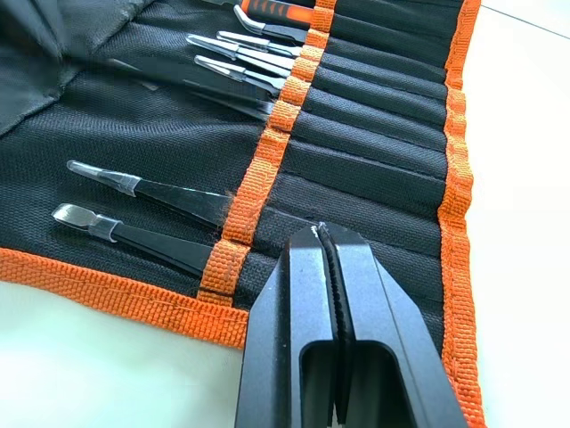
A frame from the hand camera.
What is the depth value of the surface at (63, 141) (metres)? Round it.
0.12 m.
Need depth of the surface at (464, 322) from the camera. I need it in metres. Round it.
0.10 m.
What is the depth separation between the tweezers near (146, 192) and the surface at (321, 76), the farther of the two (metres)? Round it.
0.04 m.
